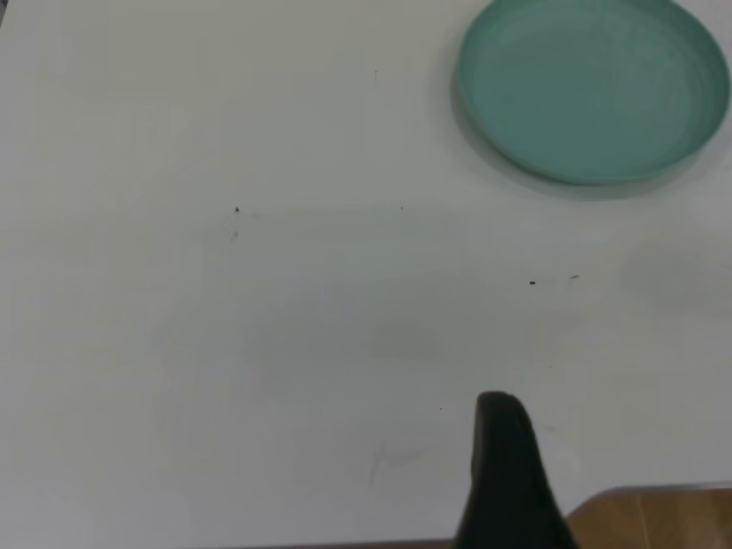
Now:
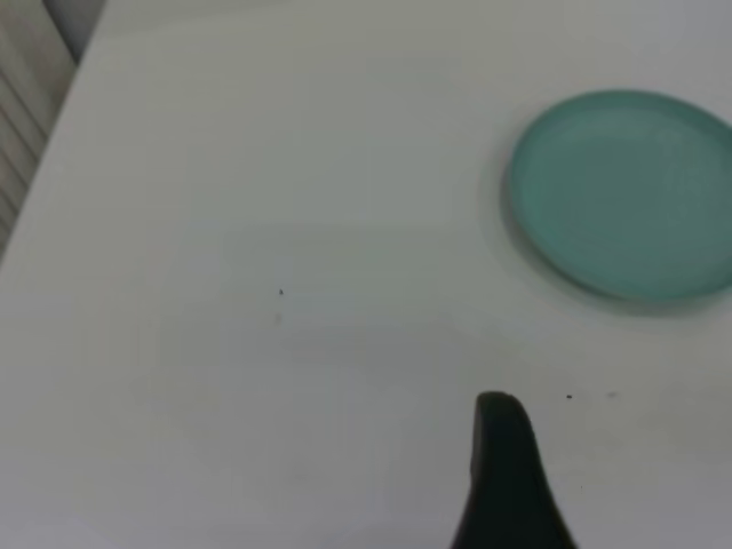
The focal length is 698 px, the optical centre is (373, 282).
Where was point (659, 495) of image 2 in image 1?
[626, 368]
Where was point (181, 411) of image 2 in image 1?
[145, 335]
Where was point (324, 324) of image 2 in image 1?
[283, 239]
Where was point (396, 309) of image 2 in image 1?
[355, 218]
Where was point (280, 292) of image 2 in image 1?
[236, 212]
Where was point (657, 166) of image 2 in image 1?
[604, 57]
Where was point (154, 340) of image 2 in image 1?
[112, 269]
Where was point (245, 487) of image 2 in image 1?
[217, 401]
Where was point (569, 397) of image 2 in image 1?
[530, 283]
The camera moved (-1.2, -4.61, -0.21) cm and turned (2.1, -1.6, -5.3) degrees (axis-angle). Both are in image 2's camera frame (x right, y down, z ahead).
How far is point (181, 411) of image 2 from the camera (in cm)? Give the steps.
Same point in image 1: (145, 335)
Lens distortion: small
Corrected for the turn = (145, 335) rotated by (-2.1, 1.6, 5.3) degrees = (161, 340)
Shift in y = 340 - 411 = -71 px
Pixels from centre = 340 - 282 = 58 px
Depth = (focal length * move down - pixels from centre * move ahead) / shift = (698 * (-4.61) - 58 * (-0.21)) / (-71) = (-3217.78 - (-12.18)) / (-71) = -3205.6 / (-71) = 45.1 cm
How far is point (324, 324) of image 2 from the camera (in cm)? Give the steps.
Same point in image 1: (283, 239)
Lens distortion: small
Corrected for the turn = (283, 239) rotated by (-2.1, 1.6, 5.3) degrees = (306, 258)
Shift in y = 258 - 324 = -66 px
Pixels from centre = 258 - 282 = -24 px
Depth = (focal length * move down - pixels from centre * move ahead) / shift = (698 * (-4.61) - (-24) * (-0.21)) / (-66) = (-3217.78 - 5.04) / (-66) = -3222.82 / (-66) = 48.8 cm
